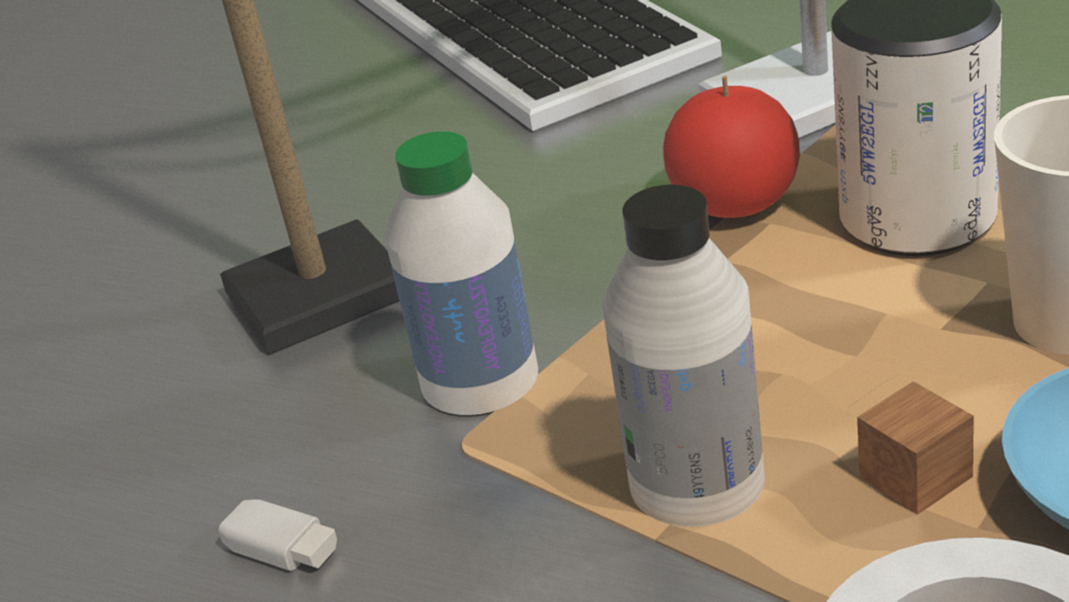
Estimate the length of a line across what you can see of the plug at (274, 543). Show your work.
Physical span ~ 2.4 cm
Endpoints: (268, 562), (287, 508)
Span in the image = sqrt((287 - 268)**2 + (562 - 508)**2) = 57 px
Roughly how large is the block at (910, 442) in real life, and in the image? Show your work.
Physical span ~ 4.8 cm
Endpoints: (864, 412), (968, 480)
Span in the image = sqrt((968 - 864)**2 + (480 - 412)**2) = 124 px
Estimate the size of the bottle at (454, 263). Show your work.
Physical span ~ 12.5 cm
Endpoints: (428, 133), (484, 412)
Span in the image = sqrt((484 - 428)**2 + (412 - 133)**2) = 285 px
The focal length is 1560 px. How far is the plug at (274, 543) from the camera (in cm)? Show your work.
Distance from the camera = focal length * physical span / span in the image = 1560 * 2.4 / 57 = 65.7 cm
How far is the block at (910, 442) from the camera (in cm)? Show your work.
Distance from the camera = focal length * physical span / span in the image = 1560 * 4.8 / 124 = 60.4 cm
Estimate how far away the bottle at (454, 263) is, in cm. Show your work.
Distance from the camera = focal length * physical span / span in the image = 1560 * 12.5 / 285 = 68.4 cm
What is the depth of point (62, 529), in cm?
65.9
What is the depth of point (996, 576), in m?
0.53
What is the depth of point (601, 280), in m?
0.75
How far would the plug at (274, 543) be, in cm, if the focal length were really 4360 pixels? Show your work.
Distance from the camera = focal length * physical span / span in the image = 4360 * 2.4 / 57 = 183.6 cm
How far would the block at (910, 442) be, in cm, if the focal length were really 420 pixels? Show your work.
Distance from the camera = focal length * physical span / span in the image = 420 * 4.8 / 124 = 16.3 cm
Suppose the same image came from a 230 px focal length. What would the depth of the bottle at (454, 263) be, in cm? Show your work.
Distance from the camera = focal length * physical span / span in the image = 230 * 12.5 / 285 = 10.1 cm
